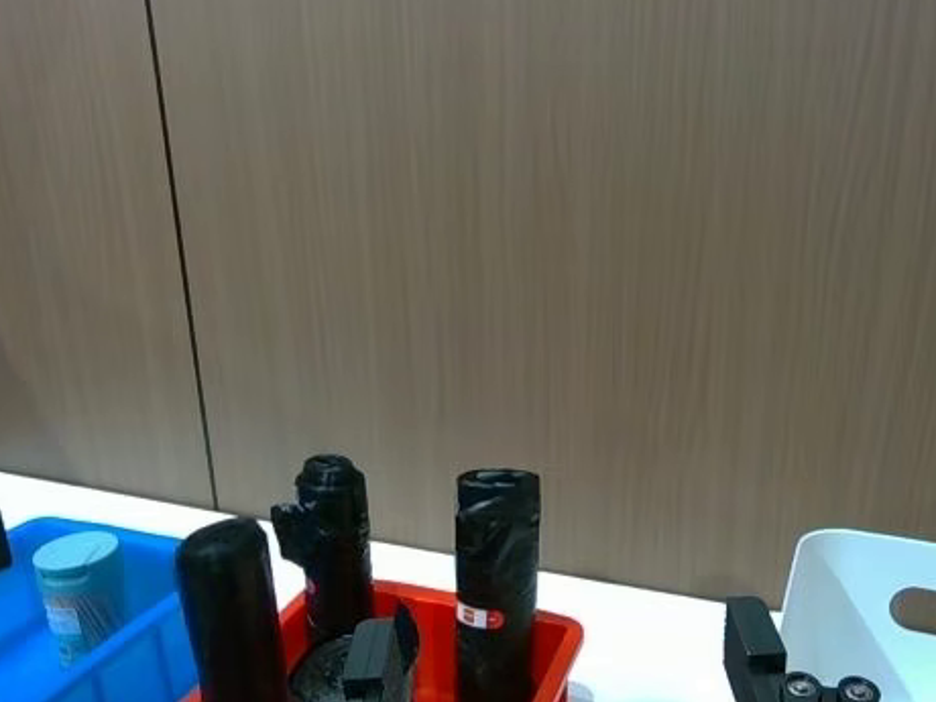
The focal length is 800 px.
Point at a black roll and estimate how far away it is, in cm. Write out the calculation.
Location: (495, 497)
Endpoints: (458, 615), (532, 615)
Size in pixels = 532 - 458 = 74 px
True size ~ 4.0 cm
Distance from the camera = focal length * true size / size in pixels = 800 * 4.0 / 74 = 43.2 cm
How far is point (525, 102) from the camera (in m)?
0.553
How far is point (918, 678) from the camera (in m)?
0.492
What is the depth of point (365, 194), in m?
0.610
